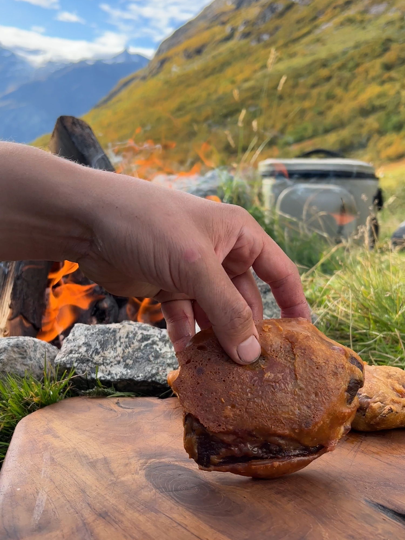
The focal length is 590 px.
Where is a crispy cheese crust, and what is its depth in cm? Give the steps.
Pixel: (267, 399)
Opposite edges: (184, 420), (361, 377)
Size in pixels = sqrt((361 - 184)**2 + (420 - 377)**2) = 182 px
Real size ~ 11.6 cm
Distance from the camera = focal length * real size / size in pixels = 590 * 11.6 / 182 = 37.6 cm
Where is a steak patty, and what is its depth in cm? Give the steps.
Pixel: (237, 445)
Opposite edges: (184, 441), (318, 452)
Size in pixels = sqrt((318 - 184)**2 + (452 - 441)**2) = 134 px
Real size ~ 8.6 cm
Distance from the camera = focal length * real size / size in pixels = 590 * 8.6 / 134 = 37.9 cm
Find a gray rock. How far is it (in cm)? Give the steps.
Pixel: (120, 356)
Opposite edges: (60, 350), (177, 364)
Size in pixels = sqrt((177 - 60)**2 + (364 - 350)**2) = 118 px
Real size ~ 11.5 cm
Distance from the camera = focal length * real size / size in pixels = 590 * 11.5 / 118 = 57.5 cm
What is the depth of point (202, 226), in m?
0.384
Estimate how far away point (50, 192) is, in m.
0.377
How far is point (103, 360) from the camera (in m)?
0.571
